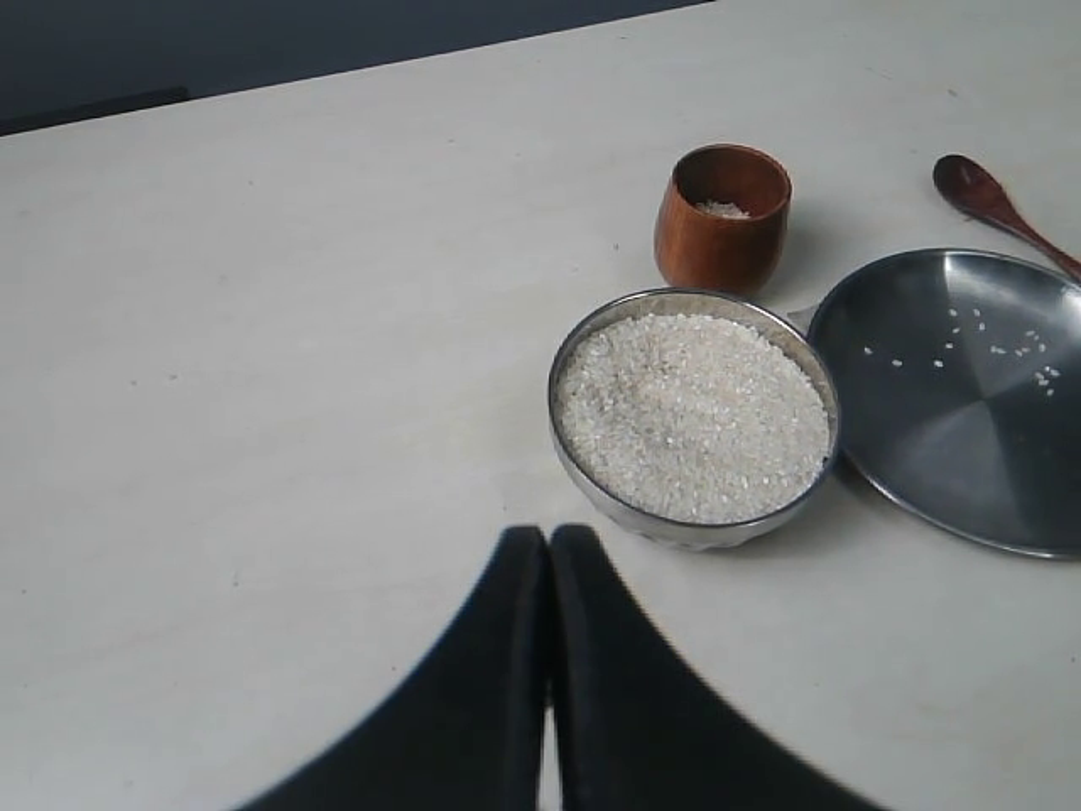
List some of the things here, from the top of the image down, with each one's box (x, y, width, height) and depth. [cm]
- brown wooden cup: [654, 144, 138, 152], 47.0 cm
- wooden spoon: [932, 154, 149, 128], 57.6 cm
- white rice: [696, 199, 54, 21], 51.5 cm
- black plate: [809, 248, 272, 310], 47.2 cm
- metal bowl: [547, 287, 292, 264], 44.0 cm
- white rice: [557, 314, 272, 210], 41.0 cm

